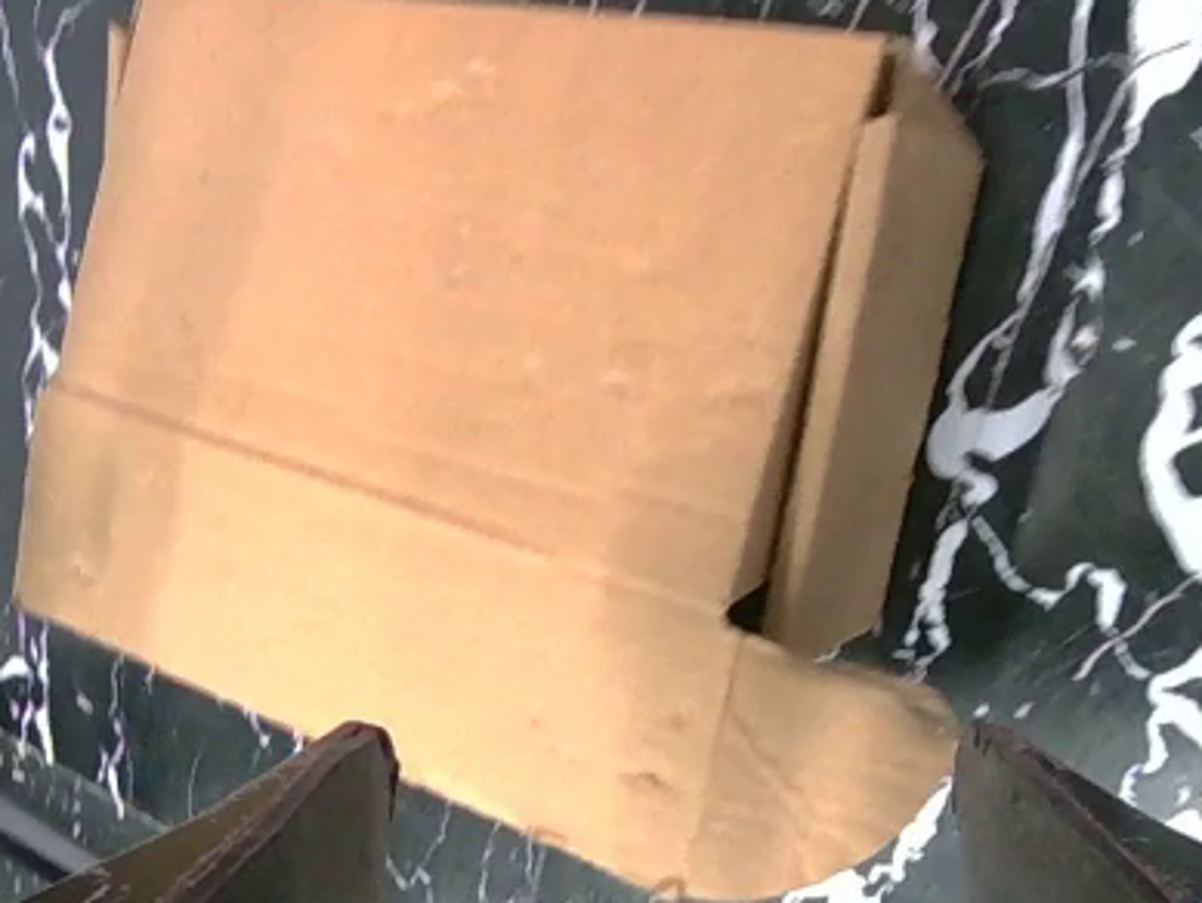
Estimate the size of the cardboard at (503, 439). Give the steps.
Real size ≈ 14.0 cm
Endpoints: (473, 806), (539, 11)
Apparent size = sqrt((539 - 473)^2 + (806 - 11)^2) = 798 px
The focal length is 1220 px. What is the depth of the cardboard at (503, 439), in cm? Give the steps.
Distance from the camera = focal length * real size / apparent size = 1220 * 14.0 / 798 = 21.4 cm
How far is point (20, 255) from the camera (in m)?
0.367
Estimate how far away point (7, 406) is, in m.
0.380
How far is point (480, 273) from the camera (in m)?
0.214
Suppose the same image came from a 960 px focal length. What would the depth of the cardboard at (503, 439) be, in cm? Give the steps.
Distance from the camera = focal length * real size / apparent size = 960 * 14.0 / 798 = 16.8 cm
